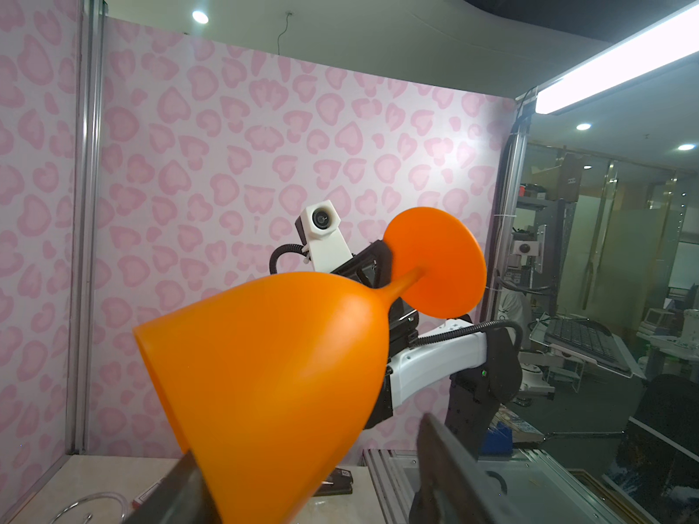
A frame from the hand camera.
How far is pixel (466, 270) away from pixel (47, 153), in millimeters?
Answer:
Straight line: 762 mm.
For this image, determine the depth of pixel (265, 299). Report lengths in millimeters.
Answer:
Pixel (265, 299) sits about 107 mm away.
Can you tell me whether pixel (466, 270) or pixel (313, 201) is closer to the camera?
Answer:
I'd say pixel (466, 270).
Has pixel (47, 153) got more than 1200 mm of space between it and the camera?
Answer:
nope
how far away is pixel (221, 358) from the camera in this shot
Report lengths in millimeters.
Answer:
The camera is 86 mm from pixel (221, 358).
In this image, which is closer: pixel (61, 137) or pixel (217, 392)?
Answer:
Pixel (217, 392).
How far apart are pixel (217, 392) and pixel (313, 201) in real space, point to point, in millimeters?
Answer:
The distance is about 691 mm.
